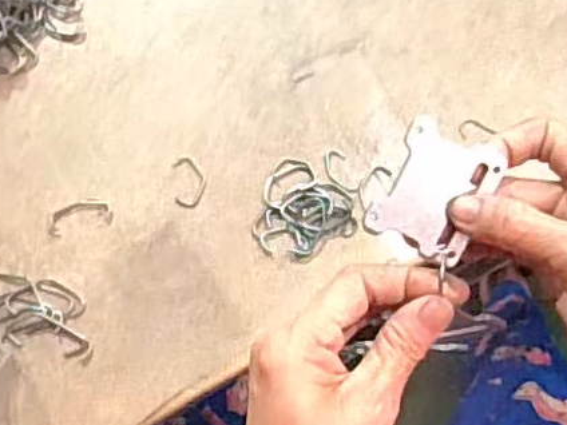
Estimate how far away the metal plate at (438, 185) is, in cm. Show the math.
Edge pixels: (495, 141), (430, 263)
True size: about 5.6 cm
Size in the image = sqrt((495 - 430)^2 + (263 - 141)^2) = 138 px
Focal length: about 790 px
Depth = focal length * true size / size in the image = 790 * 5.6 / 138 = 32.1 cm
